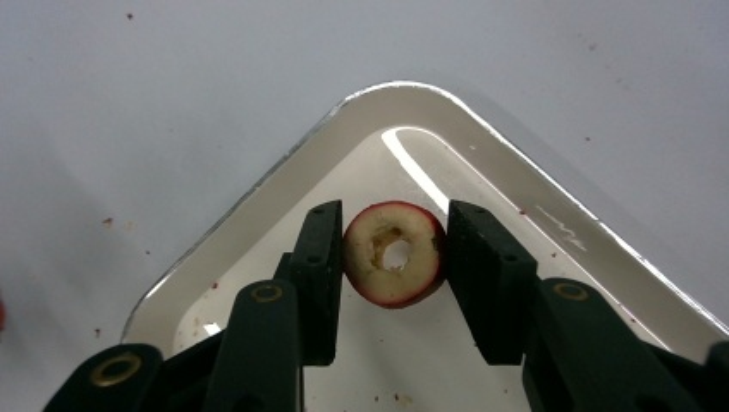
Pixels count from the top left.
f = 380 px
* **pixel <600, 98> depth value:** 12.4 cm
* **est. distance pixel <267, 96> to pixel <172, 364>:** 11.9 cm
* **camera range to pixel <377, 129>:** 13.7 cm
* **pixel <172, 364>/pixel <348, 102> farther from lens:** pixel <348, 102>
